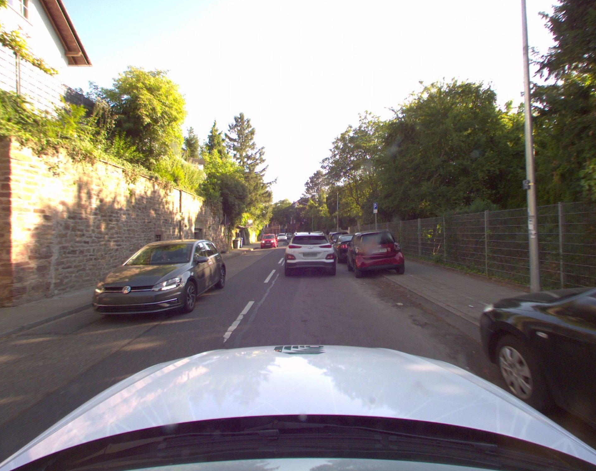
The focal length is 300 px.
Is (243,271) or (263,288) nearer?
(263,288)

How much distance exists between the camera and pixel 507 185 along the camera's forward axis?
13916mm

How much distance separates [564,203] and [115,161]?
1287 cm

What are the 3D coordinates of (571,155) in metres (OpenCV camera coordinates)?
(5.43, -1.57, 6.09)

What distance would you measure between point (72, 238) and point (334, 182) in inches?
918

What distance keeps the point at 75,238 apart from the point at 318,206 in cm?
6122

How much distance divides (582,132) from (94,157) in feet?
37.8

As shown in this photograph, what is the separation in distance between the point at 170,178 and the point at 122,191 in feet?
17.3

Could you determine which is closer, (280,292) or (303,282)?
(280,292)

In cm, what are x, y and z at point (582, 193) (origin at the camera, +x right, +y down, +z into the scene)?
(539, -79, 584)

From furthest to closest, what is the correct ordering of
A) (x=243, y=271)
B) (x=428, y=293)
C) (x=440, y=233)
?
(x=243, y=271) → (x=440, y=233) → (x=428, y=293)

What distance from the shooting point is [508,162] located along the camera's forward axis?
47.8ft

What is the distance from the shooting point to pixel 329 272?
35.2 ft

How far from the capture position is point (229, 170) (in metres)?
26.1

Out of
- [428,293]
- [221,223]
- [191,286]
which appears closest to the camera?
[191,286]

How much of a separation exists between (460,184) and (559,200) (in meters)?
7.57

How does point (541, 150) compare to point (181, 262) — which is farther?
point (541, 150)

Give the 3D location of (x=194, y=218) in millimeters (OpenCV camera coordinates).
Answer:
(-6106, -1002, 17788)

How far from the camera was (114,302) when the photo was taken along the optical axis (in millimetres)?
5380

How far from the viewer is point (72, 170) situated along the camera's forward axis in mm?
8022

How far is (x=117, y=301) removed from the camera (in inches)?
213

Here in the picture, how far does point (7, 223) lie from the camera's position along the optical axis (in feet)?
21.6

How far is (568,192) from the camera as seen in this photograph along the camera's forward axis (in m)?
6.51
